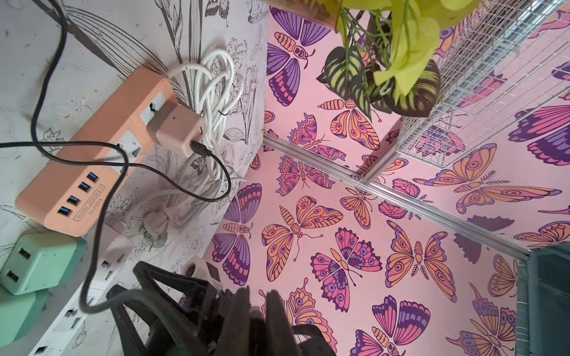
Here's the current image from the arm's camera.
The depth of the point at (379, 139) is 70.8 centimetres.
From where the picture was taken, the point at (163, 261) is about 45.0 centimetres away.
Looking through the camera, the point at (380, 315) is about 74.7 centimetres away.
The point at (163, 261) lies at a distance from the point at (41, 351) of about 25.0 centimetres.
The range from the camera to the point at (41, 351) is 20.1 centimetres.
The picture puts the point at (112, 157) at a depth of 19.1 centimetres.
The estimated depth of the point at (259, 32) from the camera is 45.9 centimetres.
